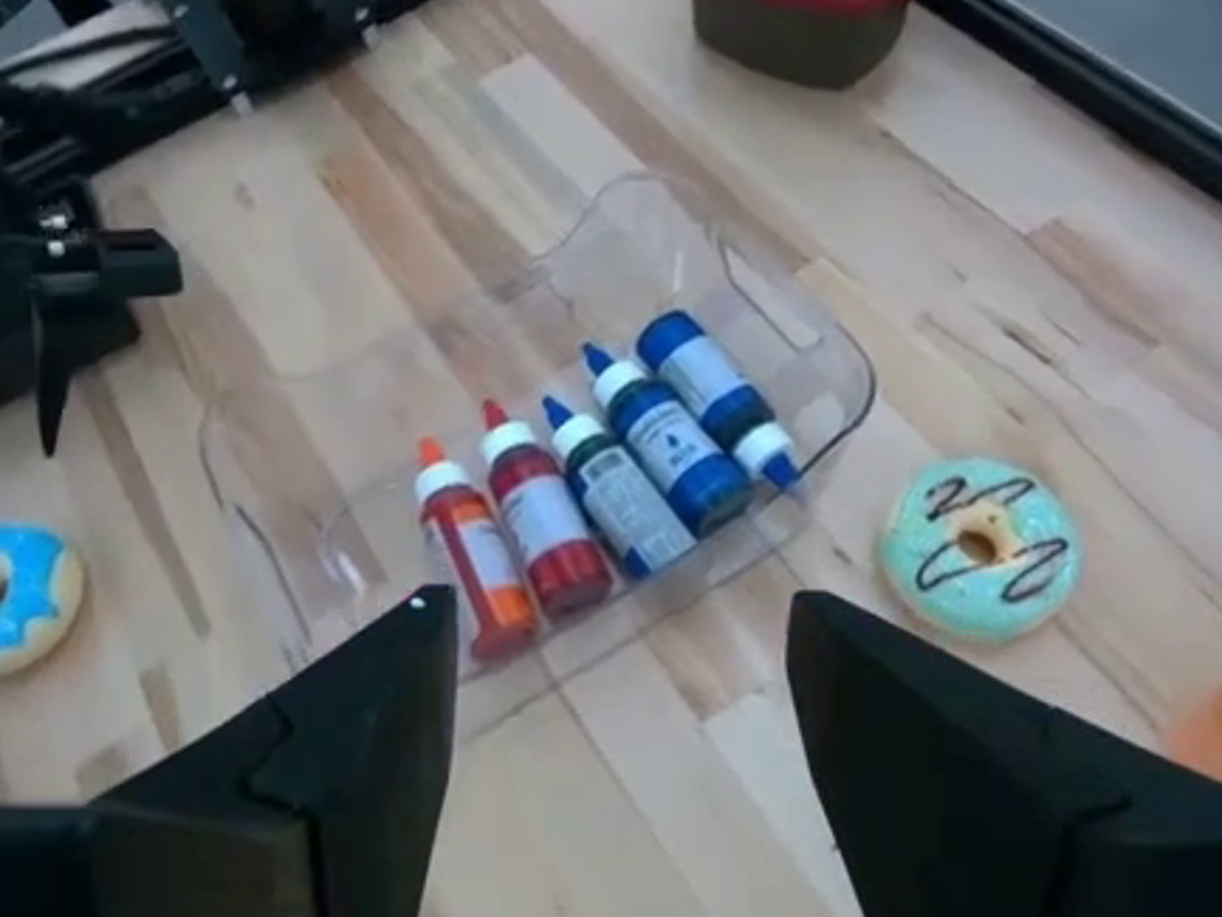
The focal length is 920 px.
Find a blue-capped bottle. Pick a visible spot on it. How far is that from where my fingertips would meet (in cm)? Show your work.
Where the fingertips would meet: pixel (631, 625), depth: about 10.9 cm
Blue-capped bottle: pixel (681, 354), depth: about 46.5 cm
Ahead = object depth - fingertip depth = 46.5 - 10.9 = 35.6 cm
Right of the fingertips: about 6.0 cm
Down from the fingertips: about -7.7 cm
Distance = sqrt(ahead^2 + right^2 + down^2) = sqrt(35.6^2 + 6.0^2 + (-7.7)^2) = 36.9 cm
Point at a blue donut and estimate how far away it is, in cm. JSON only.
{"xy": [4, 591], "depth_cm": 48.2}
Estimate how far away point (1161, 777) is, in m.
0.062
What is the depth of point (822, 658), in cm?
9.4
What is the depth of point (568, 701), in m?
0.427
